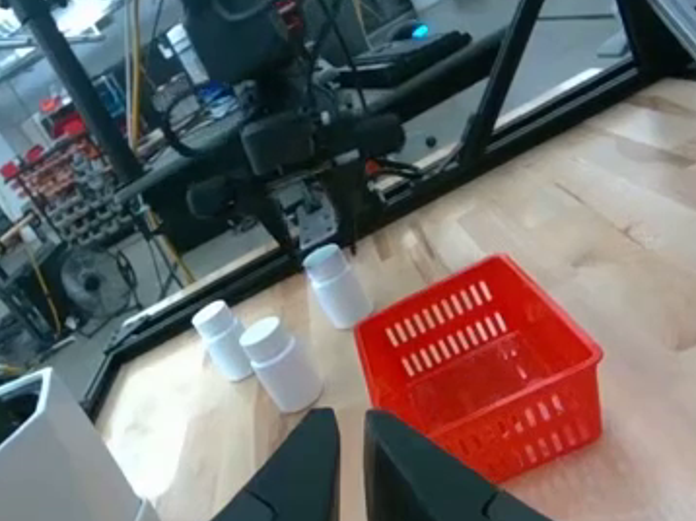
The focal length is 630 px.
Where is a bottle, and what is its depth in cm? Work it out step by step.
Position in the image: (290, 378)
Edge pixels: (259, 377), (303, 351)
Span in the image = √((303 − 259)² + (377 − 351)²) = 51 px
True span ≈ 4.0 cm
Distance = focal length × true span ÷ span in the image = 630 × 4.0 ÷ 51 = 49.4 cm
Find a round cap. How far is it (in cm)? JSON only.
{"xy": [269, 339], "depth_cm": 48.7}
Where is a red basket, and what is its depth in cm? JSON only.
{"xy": [479, 360], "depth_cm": 43.9}
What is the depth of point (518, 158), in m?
0.74
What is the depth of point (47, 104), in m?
3.92
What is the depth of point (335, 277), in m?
0.56
